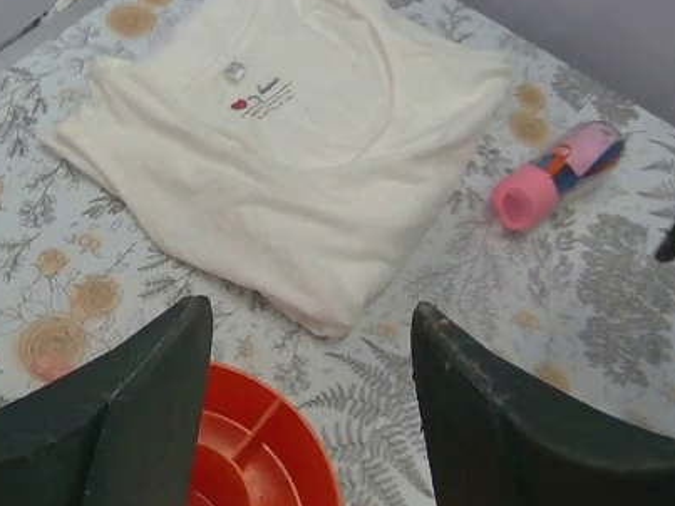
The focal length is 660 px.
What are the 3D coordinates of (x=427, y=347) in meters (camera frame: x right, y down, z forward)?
(0.016, 0.017, 0.122)

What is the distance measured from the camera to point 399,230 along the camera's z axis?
18.12 inches

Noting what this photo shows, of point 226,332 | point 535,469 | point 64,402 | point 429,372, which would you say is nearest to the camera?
point 535,469

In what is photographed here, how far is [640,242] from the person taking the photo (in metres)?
0.548

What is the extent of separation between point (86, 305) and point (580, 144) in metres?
0.389

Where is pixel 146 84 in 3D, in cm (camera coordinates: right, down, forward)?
(-13.5, -11.9, 45.6)

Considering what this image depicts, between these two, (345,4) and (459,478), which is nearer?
(459,478)

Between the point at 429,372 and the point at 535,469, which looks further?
the point at 429,372

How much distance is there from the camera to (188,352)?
0.123 metres

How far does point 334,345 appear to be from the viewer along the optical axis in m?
0.435

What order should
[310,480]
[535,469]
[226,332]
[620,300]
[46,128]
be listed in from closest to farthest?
[535,469] < [310,480] < [226,332] < [46,128] < [620,300]

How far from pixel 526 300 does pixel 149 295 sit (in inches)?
10.62

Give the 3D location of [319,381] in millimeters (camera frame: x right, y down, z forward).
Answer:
(-12, 81, 420)

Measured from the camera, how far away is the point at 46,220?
428 millimetres

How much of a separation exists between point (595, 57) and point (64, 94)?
508 mm

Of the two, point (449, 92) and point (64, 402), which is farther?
point (449, 92)

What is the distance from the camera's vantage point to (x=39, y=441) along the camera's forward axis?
0.068 m

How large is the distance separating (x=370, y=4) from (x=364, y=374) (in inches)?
12.84

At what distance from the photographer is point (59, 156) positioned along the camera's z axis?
1.494ft

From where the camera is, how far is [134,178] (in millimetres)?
444

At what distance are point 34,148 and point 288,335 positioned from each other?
0.225 metres

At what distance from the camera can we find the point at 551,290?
1.645 ft

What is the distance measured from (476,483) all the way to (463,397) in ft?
0.039
